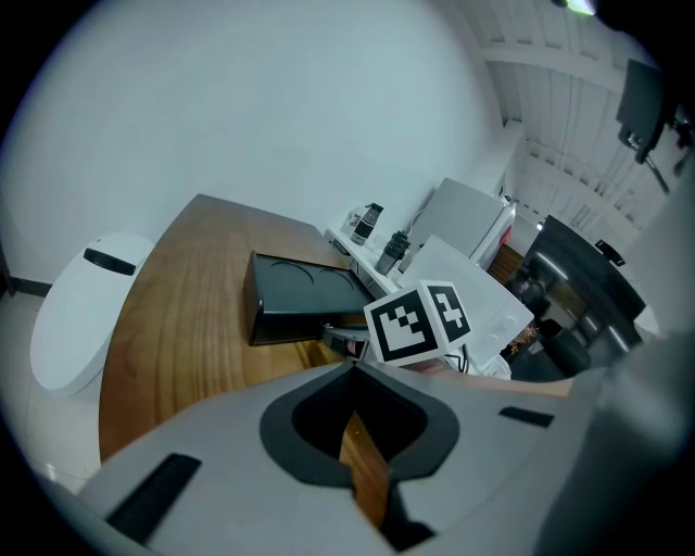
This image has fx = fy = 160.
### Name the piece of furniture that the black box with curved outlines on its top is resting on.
the wooden table

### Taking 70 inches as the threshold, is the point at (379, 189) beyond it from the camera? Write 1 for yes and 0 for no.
0

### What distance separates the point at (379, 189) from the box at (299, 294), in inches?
36.1 inches

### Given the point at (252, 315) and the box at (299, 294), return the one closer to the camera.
The point at (252, 315)

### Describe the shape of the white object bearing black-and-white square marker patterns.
It is shaped like a cube.

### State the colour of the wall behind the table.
The wall is white.

